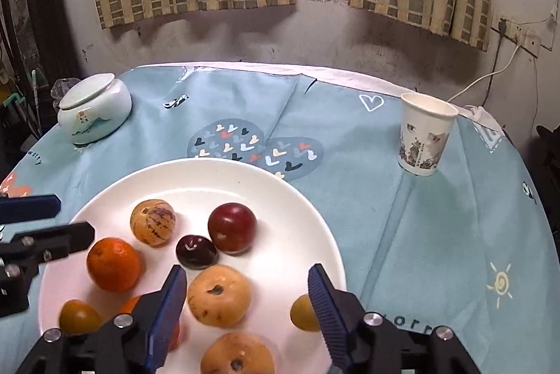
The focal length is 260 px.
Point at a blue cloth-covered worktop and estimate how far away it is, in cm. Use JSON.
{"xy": [441, 233], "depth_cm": 20.3}
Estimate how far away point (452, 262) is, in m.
0.181
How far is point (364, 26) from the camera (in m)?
0.656
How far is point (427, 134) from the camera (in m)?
0.219
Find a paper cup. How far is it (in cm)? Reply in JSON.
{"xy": [424, 134], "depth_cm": 22.1}
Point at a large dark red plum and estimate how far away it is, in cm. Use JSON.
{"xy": [232, 228], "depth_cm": 19.1}
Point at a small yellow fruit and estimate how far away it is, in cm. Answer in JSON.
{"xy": [305, 313], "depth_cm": 15.3}
